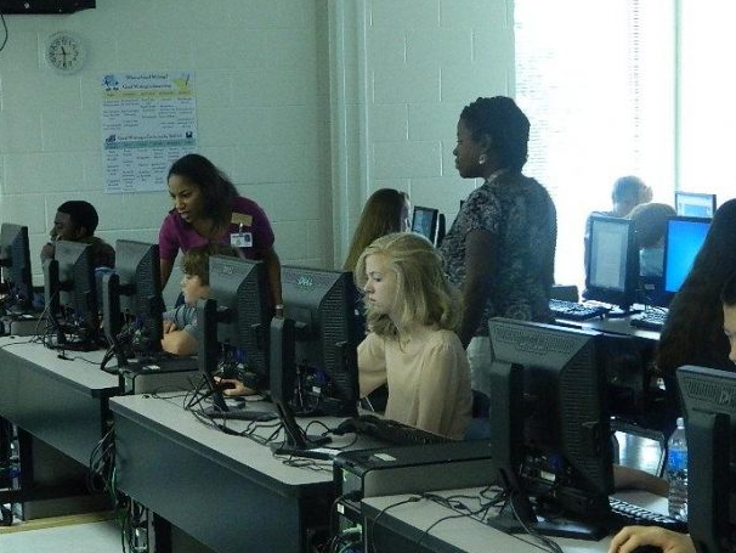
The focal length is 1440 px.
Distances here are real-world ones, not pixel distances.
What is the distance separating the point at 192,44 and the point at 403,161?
4.31ft

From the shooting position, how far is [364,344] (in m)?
4.17

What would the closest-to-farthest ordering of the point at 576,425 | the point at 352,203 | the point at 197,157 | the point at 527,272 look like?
the point at 576,425 → the point at 527,272 → the point at 197,157 → the point at 352,203

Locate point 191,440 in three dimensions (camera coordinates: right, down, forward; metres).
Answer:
(-0.46, 0.42, 3.68)

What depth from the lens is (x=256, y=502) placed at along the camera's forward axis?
3405 millimetres

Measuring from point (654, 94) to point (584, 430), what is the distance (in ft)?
20.4

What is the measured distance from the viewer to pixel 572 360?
2.63 meters

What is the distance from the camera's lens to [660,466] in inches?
222

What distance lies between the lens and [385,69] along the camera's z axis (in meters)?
7.87

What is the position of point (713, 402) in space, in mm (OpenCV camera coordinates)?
(540, 198, 2265)

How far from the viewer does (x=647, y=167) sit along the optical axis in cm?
857

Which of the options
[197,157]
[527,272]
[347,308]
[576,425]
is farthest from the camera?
[197,157]

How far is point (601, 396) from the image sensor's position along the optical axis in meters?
2.60

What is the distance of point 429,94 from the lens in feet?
26.2

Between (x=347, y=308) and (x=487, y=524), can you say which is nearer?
(x=487, y=524)

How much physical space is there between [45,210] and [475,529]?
5.01 meters

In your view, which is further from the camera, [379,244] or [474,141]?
[474,141]

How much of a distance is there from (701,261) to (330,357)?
144cm

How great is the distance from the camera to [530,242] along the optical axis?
443 cm

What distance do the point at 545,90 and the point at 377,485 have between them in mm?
5683

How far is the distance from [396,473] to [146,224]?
4748mm

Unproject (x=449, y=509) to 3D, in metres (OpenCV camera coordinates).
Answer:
(0.17, 0.47, 2.90)
